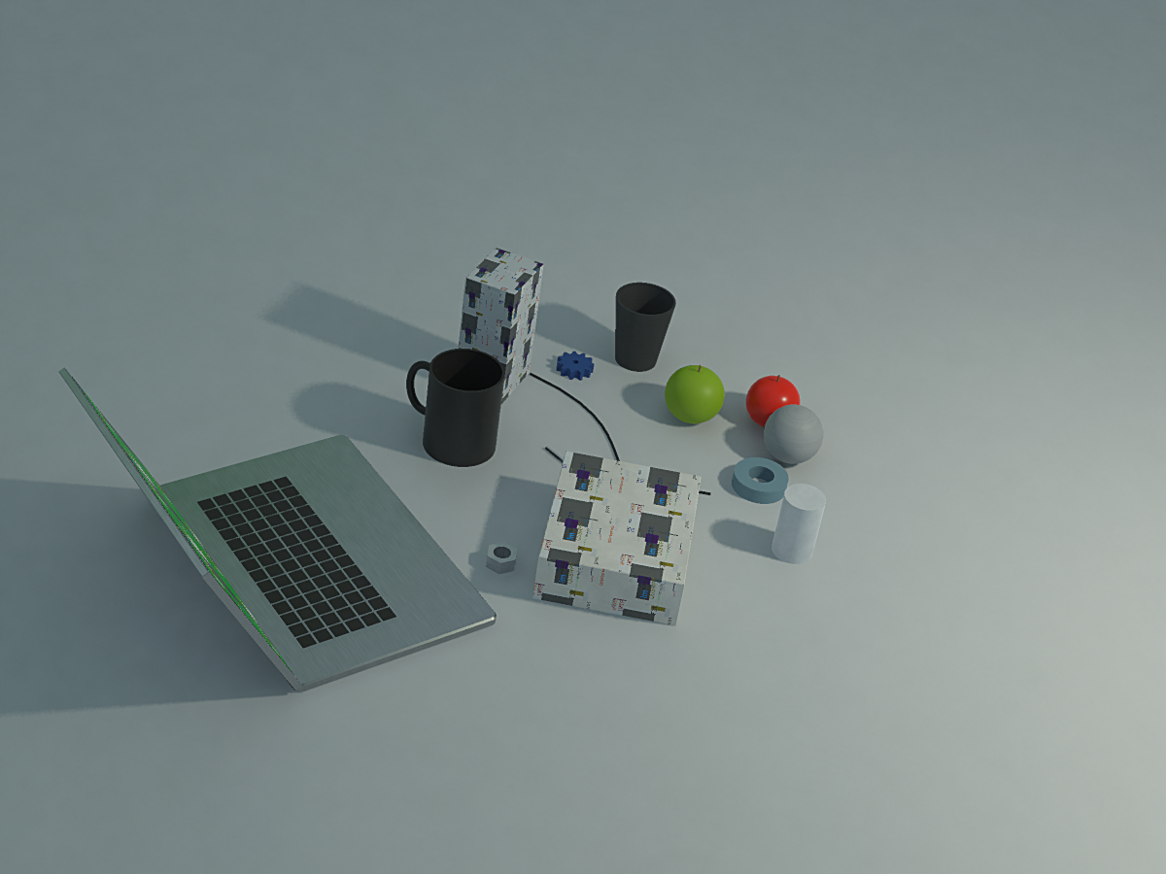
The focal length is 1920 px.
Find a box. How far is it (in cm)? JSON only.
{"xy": [618, 538], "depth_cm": 212.6}
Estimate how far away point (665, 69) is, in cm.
321.5
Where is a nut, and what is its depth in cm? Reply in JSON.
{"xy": [504, 559], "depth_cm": 214.2}
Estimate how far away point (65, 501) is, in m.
2.15
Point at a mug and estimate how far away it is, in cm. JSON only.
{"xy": [460, 406], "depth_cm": 223.9}
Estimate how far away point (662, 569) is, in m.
2.09
